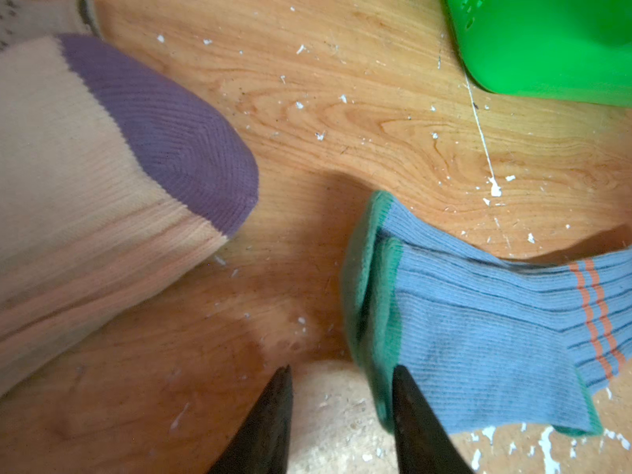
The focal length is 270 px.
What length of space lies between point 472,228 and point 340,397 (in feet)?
0.394

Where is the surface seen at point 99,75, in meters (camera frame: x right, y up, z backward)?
(-0.066, 0.047, -0.087)

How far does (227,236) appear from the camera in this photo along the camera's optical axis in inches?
3.99

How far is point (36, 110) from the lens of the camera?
0.088 meters

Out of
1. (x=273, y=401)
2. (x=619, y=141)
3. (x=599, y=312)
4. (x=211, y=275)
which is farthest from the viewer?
(x=619, y=141)

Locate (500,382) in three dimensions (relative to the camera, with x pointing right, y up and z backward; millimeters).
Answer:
(97, -71, -133)

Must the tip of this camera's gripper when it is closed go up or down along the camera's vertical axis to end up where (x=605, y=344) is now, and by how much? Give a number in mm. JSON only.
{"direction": "down", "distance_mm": 23}

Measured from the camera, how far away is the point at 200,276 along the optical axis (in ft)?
0.357

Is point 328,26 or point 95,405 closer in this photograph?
point 95,405

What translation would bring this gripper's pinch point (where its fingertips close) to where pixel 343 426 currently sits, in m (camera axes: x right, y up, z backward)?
(0.004, -0.028, -0.020)

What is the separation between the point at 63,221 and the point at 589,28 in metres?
0.235

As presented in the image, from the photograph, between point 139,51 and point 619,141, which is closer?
point 139,51

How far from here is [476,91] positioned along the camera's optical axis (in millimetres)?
183

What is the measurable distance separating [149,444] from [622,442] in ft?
0.957

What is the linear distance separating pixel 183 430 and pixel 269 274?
58mm

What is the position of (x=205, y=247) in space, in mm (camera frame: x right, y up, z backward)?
(-39, -3, -100)

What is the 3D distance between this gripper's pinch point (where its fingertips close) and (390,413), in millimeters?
21

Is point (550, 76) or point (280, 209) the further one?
point (550, 76)

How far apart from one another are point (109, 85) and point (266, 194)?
0.199 ft

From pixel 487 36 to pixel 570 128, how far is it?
143 millimetres

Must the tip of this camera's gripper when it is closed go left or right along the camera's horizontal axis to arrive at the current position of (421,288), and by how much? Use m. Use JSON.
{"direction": "right", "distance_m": 0.044}

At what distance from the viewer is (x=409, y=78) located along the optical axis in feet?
0.536

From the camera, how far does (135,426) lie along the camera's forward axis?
0.096m

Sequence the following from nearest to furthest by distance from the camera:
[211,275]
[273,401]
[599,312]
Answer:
[273,401]
[211,275]
[599,312]

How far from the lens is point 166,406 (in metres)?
0.099

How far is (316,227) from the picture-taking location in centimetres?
12.7

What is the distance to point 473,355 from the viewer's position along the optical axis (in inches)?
5.14
